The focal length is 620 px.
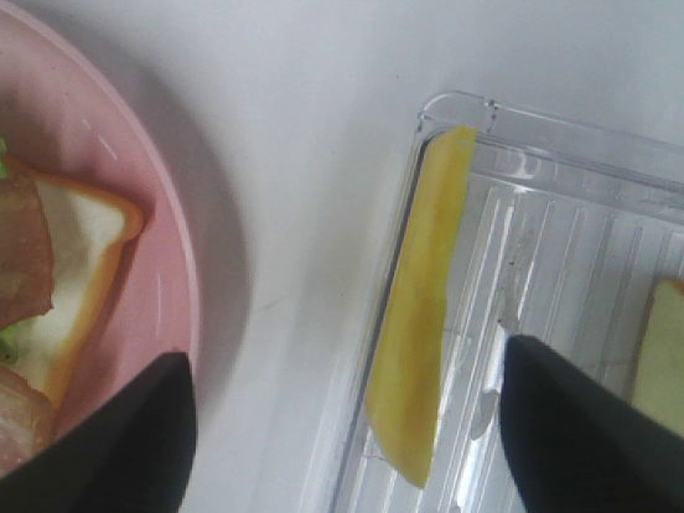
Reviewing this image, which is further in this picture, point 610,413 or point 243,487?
point 243,487

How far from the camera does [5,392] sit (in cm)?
18.6

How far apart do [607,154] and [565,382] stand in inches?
4.14

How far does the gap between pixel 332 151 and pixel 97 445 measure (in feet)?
0.489

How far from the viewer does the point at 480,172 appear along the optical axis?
8.72 inches

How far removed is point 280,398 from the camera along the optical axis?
227 mm

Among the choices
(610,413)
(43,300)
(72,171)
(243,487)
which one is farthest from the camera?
(243,487)

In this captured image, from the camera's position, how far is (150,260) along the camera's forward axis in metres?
0.207

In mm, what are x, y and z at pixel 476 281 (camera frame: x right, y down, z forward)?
(49, 9, 227)

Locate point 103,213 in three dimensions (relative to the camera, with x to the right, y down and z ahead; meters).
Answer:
(-0.074, -0.013, 0.192)

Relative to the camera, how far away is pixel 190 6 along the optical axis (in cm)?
20.8

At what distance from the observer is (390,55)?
21.4cm

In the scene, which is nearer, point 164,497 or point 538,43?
point 164,497

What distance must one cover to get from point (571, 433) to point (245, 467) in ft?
0.531

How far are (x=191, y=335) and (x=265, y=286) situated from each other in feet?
0.125

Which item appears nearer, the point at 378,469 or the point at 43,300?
the point at 43,300

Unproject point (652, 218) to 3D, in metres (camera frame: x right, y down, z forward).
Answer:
(0.112, -0.014, 0.227)

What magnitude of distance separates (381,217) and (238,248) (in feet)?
0.170

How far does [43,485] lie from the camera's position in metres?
0.075

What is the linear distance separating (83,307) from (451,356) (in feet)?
0.418

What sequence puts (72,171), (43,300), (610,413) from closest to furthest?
(610,413) < (43,300) < (72,171)

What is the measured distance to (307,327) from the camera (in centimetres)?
22.4

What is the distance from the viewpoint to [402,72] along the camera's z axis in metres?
0.215
